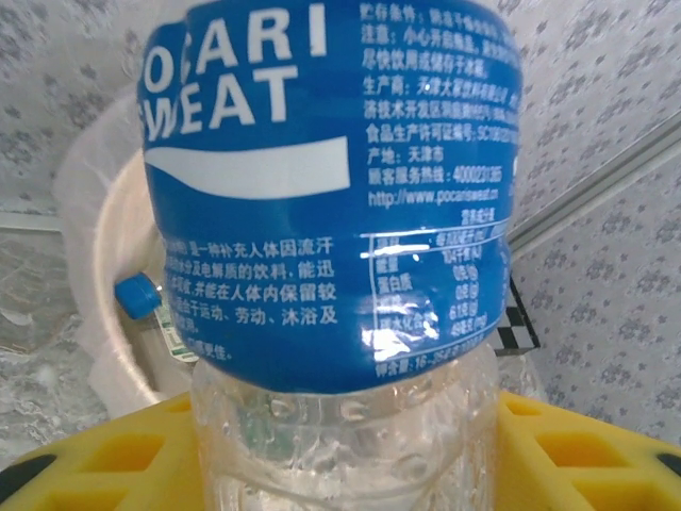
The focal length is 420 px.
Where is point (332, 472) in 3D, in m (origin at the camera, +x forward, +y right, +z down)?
(0.061, -0.002, 0.032)

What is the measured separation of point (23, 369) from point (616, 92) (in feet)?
2.550

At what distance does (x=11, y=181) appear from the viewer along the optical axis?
0.452 metres

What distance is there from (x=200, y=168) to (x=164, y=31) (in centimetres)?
2.2

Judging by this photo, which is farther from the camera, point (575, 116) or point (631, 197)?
point (631, 197)

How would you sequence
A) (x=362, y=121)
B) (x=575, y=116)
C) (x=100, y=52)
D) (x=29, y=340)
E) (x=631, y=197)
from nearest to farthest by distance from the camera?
(x=362, y=121)
(x=100, y=52)
(x=29, y=340)
(x=575, y=116)
(x=631, y=197)

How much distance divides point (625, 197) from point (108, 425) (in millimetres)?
842

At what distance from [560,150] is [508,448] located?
2.261 ft

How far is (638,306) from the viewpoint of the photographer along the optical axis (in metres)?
0.691

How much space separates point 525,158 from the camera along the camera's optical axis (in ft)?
2.128

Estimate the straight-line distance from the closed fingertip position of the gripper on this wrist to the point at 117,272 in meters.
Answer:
0.252

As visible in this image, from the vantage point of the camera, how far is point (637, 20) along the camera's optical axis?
18.13 inches

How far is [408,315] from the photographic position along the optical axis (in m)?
0.059

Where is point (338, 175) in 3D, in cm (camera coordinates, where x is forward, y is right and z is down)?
(5.4, -0.1, -1.0)

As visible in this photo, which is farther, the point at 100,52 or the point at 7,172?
the point at 7,172

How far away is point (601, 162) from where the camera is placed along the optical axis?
71.2cm

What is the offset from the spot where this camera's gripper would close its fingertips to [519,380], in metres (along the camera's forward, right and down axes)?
(0.646, 0.308, 0.186)

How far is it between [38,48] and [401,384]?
42.8 cm

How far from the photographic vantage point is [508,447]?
67 mm

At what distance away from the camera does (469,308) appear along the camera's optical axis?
0.065 metres

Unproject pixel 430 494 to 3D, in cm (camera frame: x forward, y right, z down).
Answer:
(6.5, 1.3, 3.7)

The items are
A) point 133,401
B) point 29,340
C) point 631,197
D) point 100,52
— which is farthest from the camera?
point 631,197

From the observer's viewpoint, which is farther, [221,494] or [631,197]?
[631,197]

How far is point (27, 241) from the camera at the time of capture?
469 mm

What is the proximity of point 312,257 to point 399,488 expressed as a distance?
0.038 m

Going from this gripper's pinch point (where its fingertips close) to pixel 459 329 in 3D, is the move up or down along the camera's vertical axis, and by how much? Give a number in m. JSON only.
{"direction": "up", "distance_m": 0.024}

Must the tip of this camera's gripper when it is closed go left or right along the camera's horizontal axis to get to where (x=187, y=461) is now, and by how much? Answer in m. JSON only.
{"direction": "left", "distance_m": 0.025}
